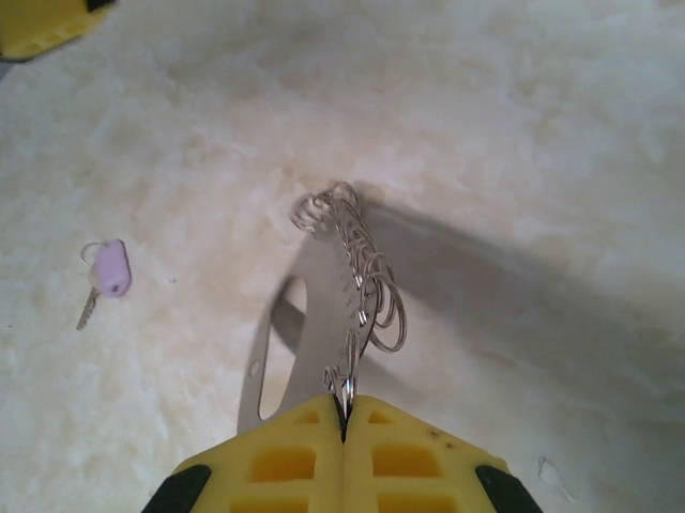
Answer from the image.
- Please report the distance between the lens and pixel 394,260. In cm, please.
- 21.5 cm.
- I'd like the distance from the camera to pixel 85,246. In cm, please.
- 31.7 cm.
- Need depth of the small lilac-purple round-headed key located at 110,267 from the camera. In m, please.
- 0.294 m.
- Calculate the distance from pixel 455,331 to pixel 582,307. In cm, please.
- 5.4 cm.
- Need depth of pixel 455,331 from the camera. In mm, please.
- 191 mm.
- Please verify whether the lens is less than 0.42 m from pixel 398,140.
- Yes.
